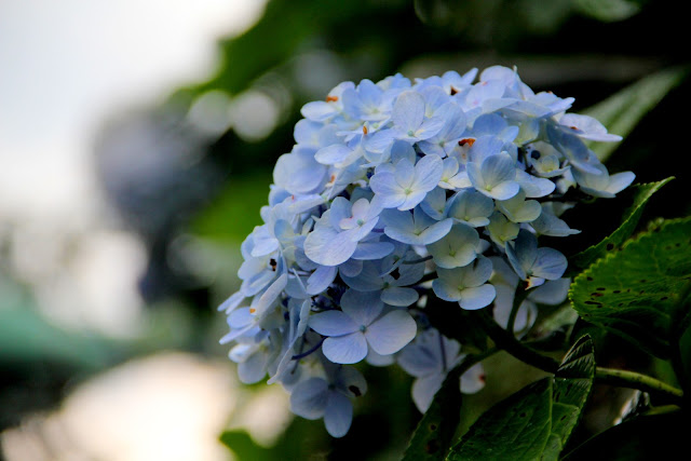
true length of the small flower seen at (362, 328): 4 centimeters
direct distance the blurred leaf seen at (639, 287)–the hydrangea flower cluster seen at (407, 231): 8 centimeters
